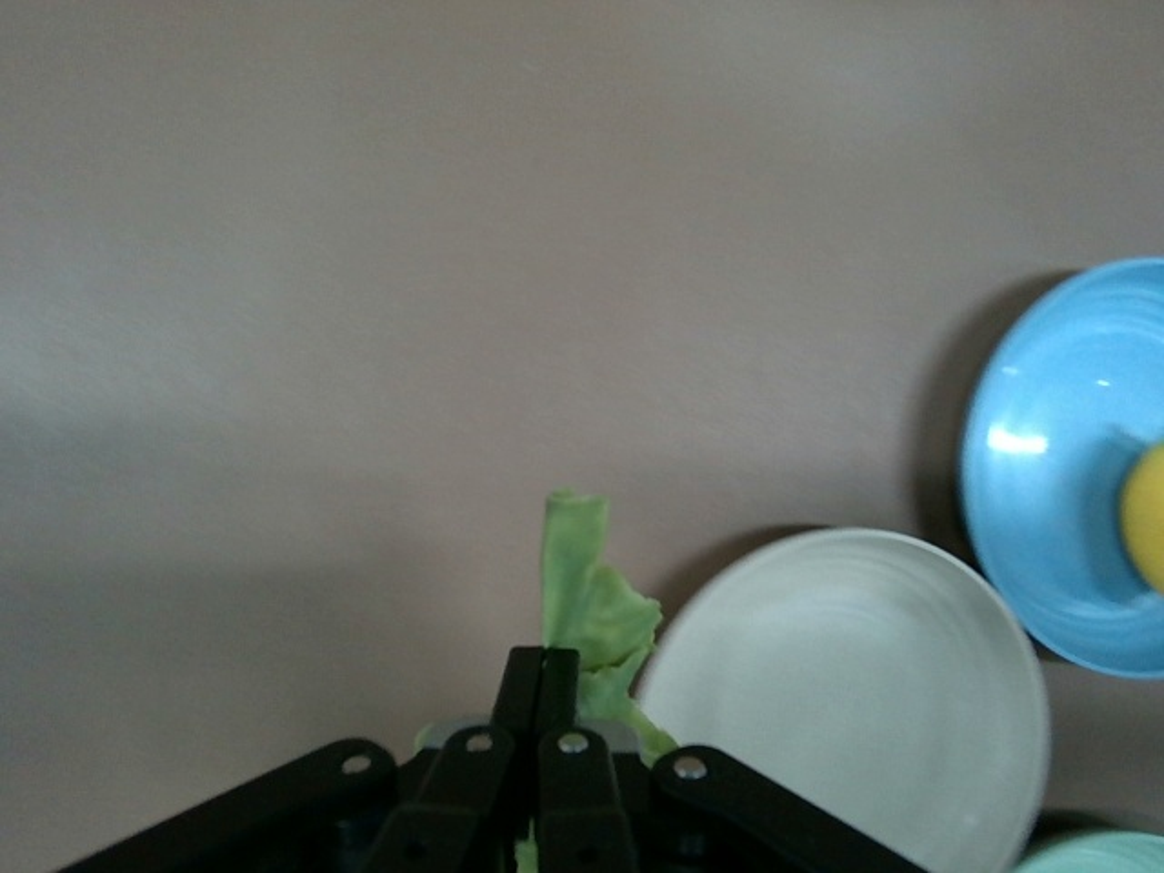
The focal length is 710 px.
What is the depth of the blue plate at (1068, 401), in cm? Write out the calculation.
Real size ≈ 17.1 cm
Opposite edges: (1062, 284), (1062, 655)
Size in pixels = 655 - 284 = 371 px
Distance = focal length · real size / size in pixels = 710 · 17.1 / 371 = 32.7 cm
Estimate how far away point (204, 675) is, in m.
0.291
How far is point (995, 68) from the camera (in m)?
0.336
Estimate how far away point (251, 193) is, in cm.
28.8
